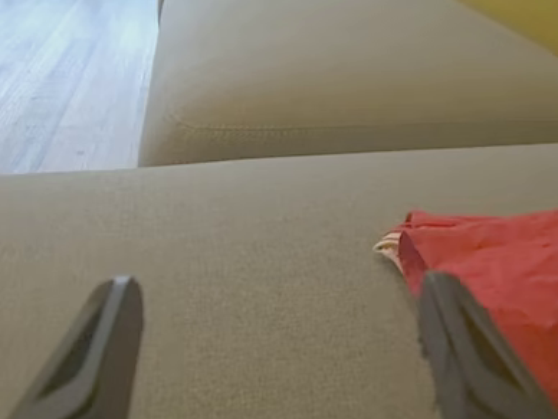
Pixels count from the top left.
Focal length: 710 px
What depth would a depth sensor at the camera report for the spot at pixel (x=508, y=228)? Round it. 14 in
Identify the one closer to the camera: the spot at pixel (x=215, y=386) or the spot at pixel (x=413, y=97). the spot at pixel (x=215, y=386)
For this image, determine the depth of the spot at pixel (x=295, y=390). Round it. 12 in
